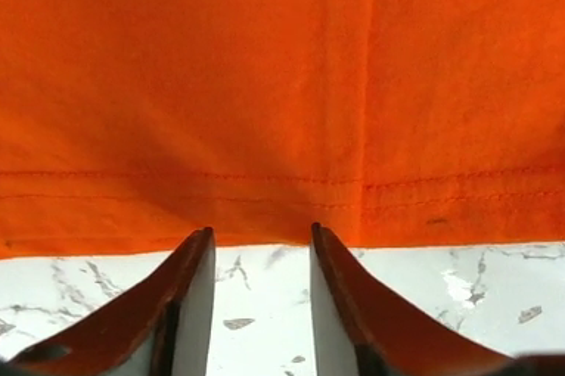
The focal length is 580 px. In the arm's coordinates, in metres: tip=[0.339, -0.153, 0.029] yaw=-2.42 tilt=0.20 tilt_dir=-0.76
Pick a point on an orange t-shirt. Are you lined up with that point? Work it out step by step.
Orange t-shirt: pixel (83, 31)
Spot straight below the gripper: (261, 207)
Gap right in the picture ≈ -0.038 m
Gap up in the picture ≈ 0.052 m
Picture right, in the arm's axes = (cos(yaw), sin(yaw)) = (cos(-2.42), sin(-2.42)) = (-0.751, -0.661)
Picture up, in the arm's axes = (-sin(yaw), cos(yaw)) = (0.661, -0.751)
Move = gap right × picture right + gap up × picture up = -0.038 × (-0.751, -0.661) + 0.052 × (0.661, -0.751) = (0.063, -0.014) m
Goal = tip + move = (0.339, -0.153) + (0.063, -0.014) = (0.402, -0.167) m
Length of the move = √(0.063² + (-0.014)²) = 0.065 m
Lined up (within 0.02 m)? 0.065 ≥ 0.02, so no
